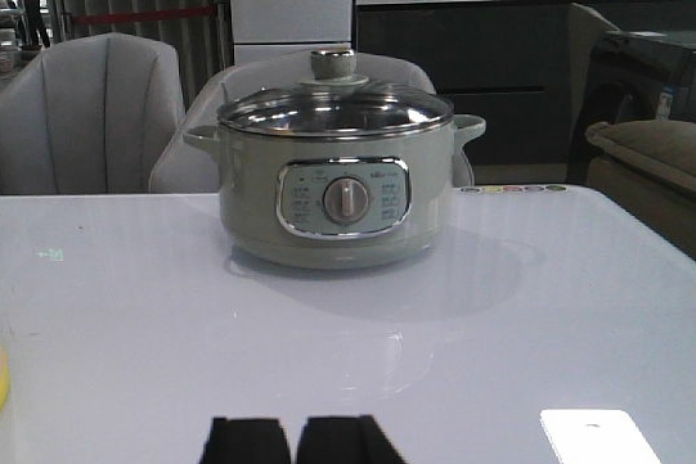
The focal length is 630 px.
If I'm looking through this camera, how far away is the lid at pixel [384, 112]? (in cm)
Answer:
Maybe 59.3 cm.
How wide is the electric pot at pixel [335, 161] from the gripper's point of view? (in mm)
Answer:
Looks like 256 mm.
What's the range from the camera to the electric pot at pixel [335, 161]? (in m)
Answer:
About 0.548 m.
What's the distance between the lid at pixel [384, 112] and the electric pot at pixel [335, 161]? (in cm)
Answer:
approx 8.6 cm
